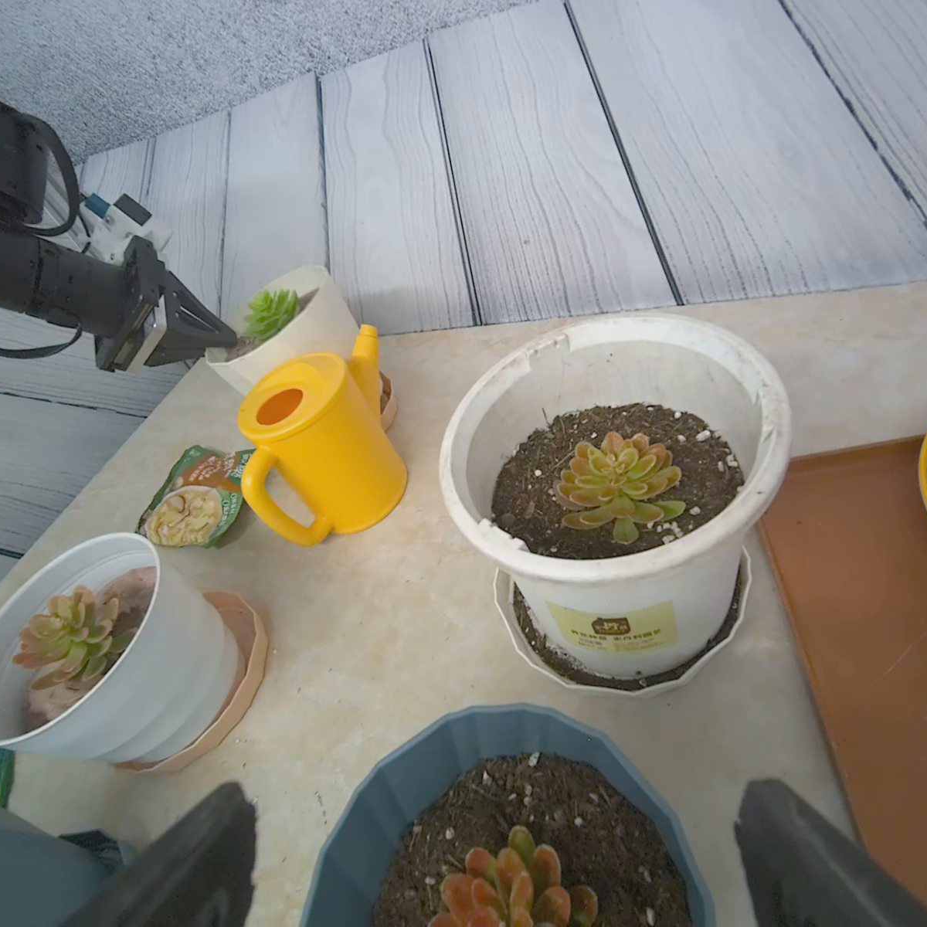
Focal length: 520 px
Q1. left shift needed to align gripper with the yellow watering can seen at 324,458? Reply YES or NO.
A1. YES.

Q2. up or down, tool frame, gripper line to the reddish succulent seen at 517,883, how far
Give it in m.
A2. Down by 0.104 m.

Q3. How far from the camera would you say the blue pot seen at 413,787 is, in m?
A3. ~0.212 m.

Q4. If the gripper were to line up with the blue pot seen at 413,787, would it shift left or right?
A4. Left.

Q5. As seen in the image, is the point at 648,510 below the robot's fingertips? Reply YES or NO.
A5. NO.

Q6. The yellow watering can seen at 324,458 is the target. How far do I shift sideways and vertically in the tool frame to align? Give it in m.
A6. Left by 0.137 m and down by 0.065 m.

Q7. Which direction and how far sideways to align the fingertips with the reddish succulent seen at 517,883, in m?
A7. Right by 0.004 m.

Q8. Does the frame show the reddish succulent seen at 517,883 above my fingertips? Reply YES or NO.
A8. NO.

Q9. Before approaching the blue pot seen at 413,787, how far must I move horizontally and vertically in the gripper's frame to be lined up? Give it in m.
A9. Left by 0.037 m and down by 0.106 m.

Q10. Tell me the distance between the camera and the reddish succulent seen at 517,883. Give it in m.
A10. ~0.179 m.

